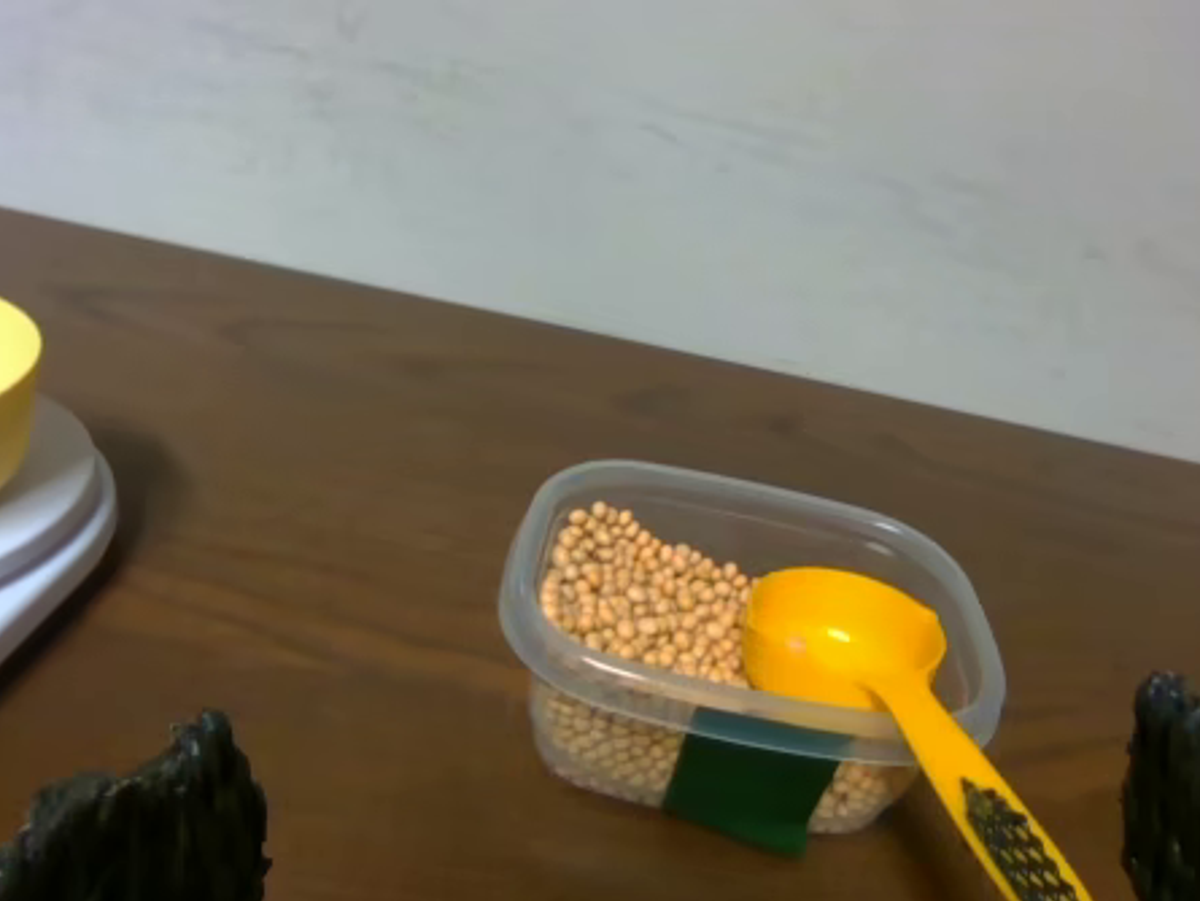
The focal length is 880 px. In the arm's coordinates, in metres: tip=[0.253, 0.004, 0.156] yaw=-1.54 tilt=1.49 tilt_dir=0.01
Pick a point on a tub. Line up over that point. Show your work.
Tub: pixel (556, 527)
Where the gripper would land: below the picture
Gap right in the picture ≈ -0.020 m
Gap up in the picture ≈ 0.189 m
Picture right, in the arm's axes = (cos(yaw), sin(yaw)) = (cos(-1.54), sin(-1.54)) = (0.031, -1.000)
Picture up, in the arm's axes = (-sin(yaw), cos(yaw)) = (1.000, 0.031)
Move = gap right · picture right + gap up · picture up = -0.020 · (0.031, -1.000) + 0.189 · (1.000, 0.031) = (0.188, 0.026) m
New position = tip + move = (0.253, 0.004) + (0.188, 0.026) = (0.441, 0.030) m
Distance to move = √(0.188² + 0.026²) = 0.190 m
Lined up before the move (within 0.02 m)? 0.190 ≥ 0.02, so no
